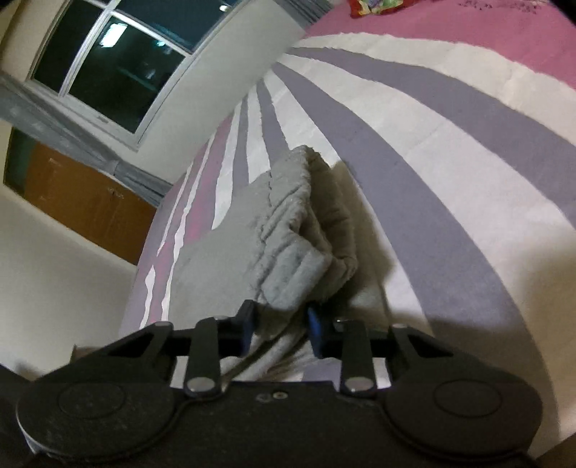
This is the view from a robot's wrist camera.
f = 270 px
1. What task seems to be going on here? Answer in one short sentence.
The gripper seems to be handling or folding a piece of cloth on a bed.
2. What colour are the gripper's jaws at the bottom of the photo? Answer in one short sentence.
The gripper's jaws are black.
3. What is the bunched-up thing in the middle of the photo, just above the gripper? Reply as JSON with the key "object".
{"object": "cloth"}
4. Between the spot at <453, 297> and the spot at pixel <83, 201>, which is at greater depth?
spot at pixel <83, 201>
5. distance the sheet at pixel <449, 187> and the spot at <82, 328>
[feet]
8.2
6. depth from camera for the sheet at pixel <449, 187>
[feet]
0.5
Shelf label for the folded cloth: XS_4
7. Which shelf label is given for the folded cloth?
XS_4
